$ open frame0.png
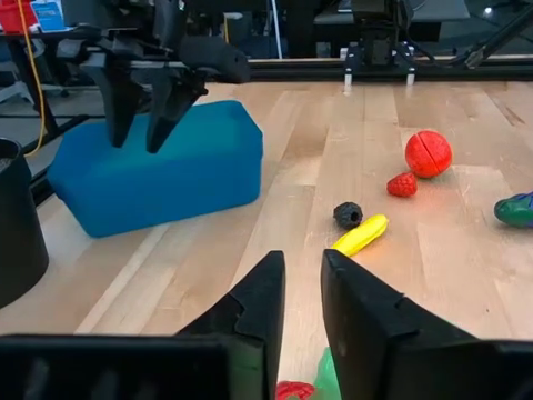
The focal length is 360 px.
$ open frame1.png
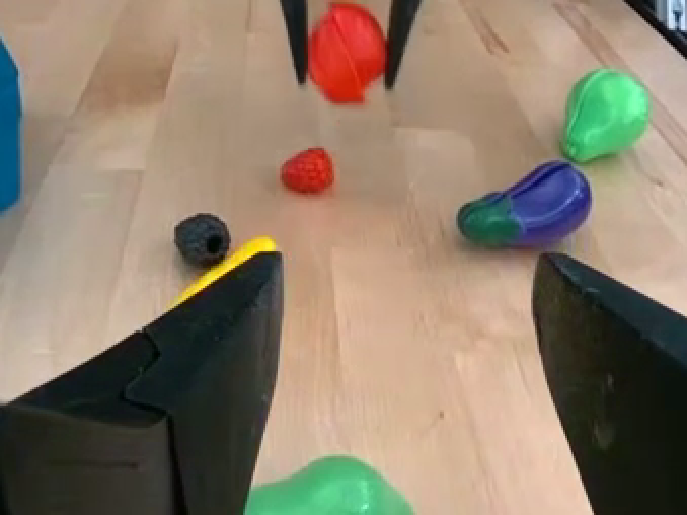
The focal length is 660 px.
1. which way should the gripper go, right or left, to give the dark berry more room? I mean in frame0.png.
left
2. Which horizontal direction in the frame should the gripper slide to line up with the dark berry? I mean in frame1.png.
left
